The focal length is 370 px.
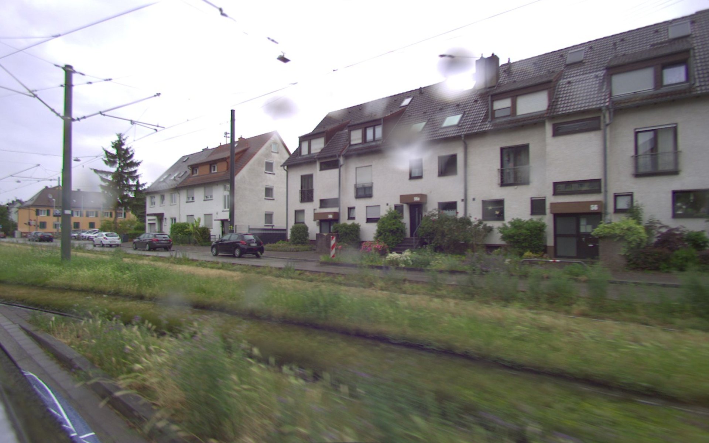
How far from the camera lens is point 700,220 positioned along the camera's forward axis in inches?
585

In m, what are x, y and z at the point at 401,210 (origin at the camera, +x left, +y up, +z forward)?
(-3.53, 0.65, 24.90)

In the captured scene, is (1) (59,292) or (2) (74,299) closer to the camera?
(2) (74,299)

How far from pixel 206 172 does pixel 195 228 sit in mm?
7486

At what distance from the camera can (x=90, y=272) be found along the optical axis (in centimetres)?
1033

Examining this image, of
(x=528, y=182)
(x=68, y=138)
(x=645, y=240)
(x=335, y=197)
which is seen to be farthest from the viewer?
(x=335, y=197)

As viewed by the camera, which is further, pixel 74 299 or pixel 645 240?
pixel 645 240

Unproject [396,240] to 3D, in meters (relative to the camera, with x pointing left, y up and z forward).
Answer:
(-2.92, -1.21, 22.50)

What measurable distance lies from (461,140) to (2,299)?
2031 centimetres

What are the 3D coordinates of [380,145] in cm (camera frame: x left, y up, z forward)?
(-212, 495, 2498)

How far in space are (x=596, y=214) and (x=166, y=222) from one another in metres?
44.1

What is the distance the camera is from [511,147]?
1959cm

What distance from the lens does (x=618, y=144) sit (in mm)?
16600

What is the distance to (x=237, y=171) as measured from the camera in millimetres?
36244

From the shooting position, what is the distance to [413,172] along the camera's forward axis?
23.4 meters

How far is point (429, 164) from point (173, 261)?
15145 mm

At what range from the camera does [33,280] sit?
9.92 meters

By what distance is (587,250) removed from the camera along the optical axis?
55.5 feet

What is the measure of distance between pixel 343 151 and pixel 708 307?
22.5 m

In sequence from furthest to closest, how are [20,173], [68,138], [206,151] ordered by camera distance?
[206,151], [20,173], [68,138]

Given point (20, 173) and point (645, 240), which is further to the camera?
point (20, 173)

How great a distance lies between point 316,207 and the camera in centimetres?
2823

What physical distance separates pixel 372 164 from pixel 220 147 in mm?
27689
